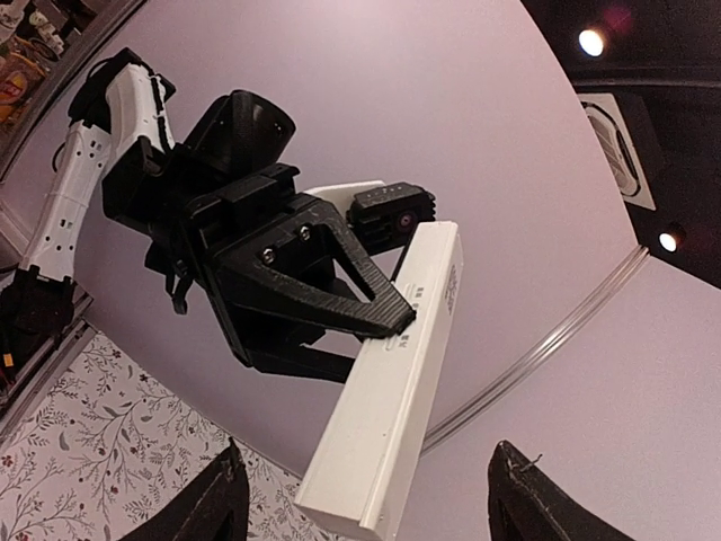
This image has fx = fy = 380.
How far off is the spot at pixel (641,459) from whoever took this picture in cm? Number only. 47.7
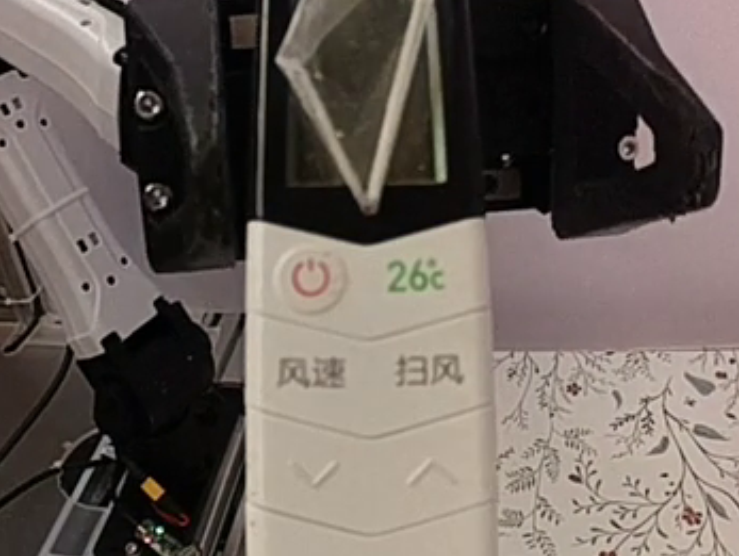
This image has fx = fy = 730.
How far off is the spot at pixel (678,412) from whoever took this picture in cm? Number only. 56.0
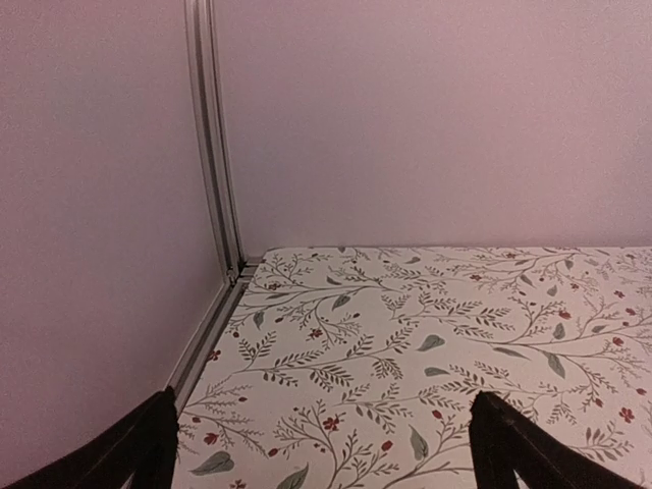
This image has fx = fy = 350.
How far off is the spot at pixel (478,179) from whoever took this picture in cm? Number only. 45.8
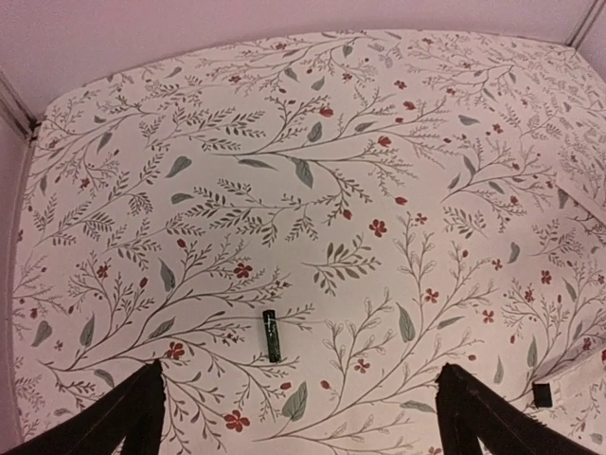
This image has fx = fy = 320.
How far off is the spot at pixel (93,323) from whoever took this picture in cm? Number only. 24.4
